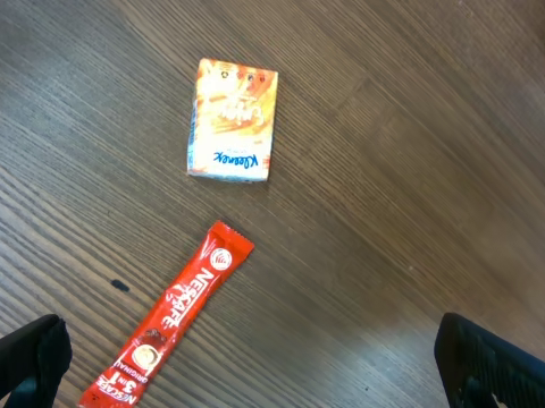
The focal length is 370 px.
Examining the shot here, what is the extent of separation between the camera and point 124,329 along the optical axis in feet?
0.82

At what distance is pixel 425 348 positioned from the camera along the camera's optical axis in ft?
1.07

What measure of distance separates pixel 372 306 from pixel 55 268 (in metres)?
0.24

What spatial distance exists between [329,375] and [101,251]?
20.2 centimetres

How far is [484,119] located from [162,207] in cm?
28.6

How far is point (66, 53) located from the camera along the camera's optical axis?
0.23 m

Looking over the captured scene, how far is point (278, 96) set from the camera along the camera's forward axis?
0.27 metres

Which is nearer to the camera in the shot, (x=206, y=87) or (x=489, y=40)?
(x=206, y=87)

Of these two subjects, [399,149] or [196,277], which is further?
[399,149]

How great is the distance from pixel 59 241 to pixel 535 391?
251 mm

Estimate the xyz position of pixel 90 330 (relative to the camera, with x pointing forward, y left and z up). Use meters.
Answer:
(0.243, 0.124, -0.086)

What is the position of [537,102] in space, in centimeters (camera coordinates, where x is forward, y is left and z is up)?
(35.2, -24.5, 9.4)

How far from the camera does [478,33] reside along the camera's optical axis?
0.33 meters

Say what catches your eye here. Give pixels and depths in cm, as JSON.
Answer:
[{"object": "small tissue packet", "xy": [233, 120], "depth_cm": 23.8}]

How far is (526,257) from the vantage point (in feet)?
1.17

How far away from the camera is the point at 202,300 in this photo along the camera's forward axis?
0.831ft

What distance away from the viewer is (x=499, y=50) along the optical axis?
0.34 meters

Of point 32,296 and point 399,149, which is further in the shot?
point 399,149
